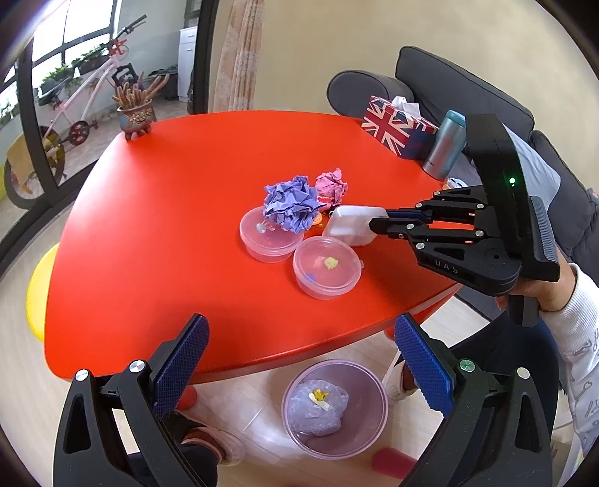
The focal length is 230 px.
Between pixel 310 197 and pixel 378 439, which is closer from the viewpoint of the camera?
pixel 310 197

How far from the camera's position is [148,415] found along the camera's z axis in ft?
0.143

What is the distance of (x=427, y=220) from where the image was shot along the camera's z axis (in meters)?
0.191

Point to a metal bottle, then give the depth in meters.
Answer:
[446, 144], 0.370 meters

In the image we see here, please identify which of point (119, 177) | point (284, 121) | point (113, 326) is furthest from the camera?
point (284, 121)

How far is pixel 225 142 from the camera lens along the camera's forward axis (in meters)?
0.348

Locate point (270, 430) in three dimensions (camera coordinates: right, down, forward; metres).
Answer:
(-0.083, 0.456, 0.467)

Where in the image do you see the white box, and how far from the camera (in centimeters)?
[352,225], 21.2 centimeters

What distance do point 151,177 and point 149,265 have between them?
160 mm

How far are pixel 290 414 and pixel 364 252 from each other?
1.499ft

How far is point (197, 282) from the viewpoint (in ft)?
0.614

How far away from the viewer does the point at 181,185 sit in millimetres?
262

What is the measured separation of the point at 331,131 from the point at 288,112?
0.441 ft

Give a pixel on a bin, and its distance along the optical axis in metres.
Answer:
[337,407], 0.501 metres

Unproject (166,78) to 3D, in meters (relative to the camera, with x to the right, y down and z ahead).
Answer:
(-0.283, -0.364, 0.308)

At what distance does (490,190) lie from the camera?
95mm

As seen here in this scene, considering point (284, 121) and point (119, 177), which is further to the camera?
point (284, 121)

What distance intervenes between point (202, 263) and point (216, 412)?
1.645 feet

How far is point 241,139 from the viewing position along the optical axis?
365 mm

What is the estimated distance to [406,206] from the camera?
0.325 meters
